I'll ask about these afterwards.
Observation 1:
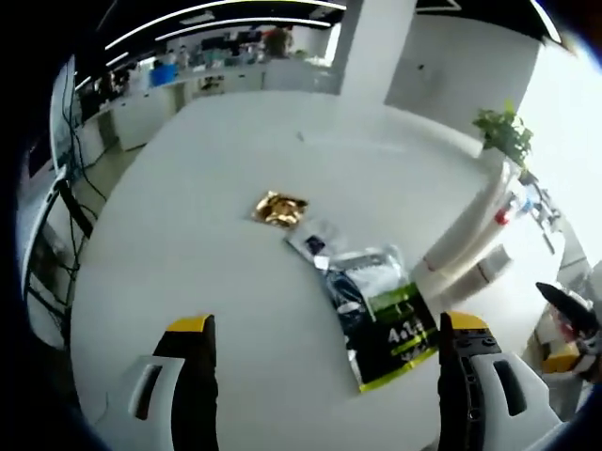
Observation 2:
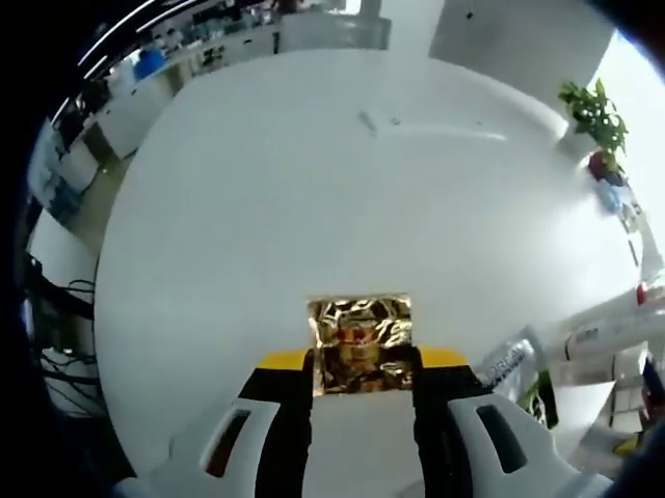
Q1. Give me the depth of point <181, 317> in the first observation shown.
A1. 6.1 inches.

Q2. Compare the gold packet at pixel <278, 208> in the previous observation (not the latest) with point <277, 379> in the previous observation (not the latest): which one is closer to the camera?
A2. Point <277, 379> in the previous observation (not the latest).

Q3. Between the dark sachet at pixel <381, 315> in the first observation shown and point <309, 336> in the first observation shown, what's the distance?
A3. 3.1 inches.

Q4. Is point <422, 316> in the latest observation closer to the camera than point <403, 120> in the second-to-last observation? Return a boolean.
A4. True

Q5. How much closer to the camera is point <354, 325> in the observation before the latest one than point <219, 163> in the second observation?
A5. 1.5 inches.

